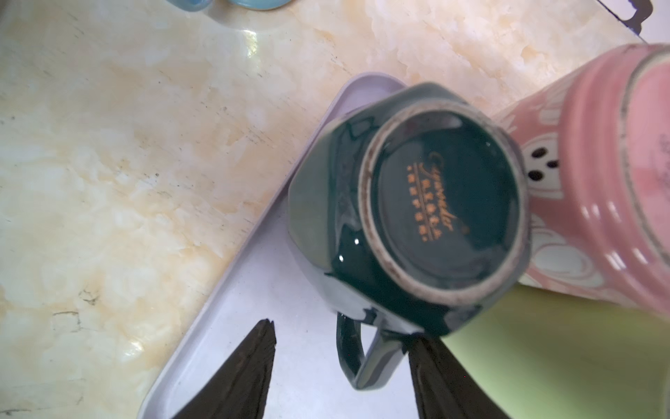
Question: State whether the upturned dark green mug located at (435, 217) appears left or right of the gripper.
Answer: right

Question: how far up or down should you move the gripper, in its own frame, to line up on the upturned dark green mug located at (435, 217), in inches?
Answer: up by 2.3

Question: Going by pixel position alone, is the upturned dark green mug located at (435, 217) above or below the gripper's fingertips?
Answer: above

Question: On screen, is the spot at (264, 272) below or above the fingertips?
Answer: above

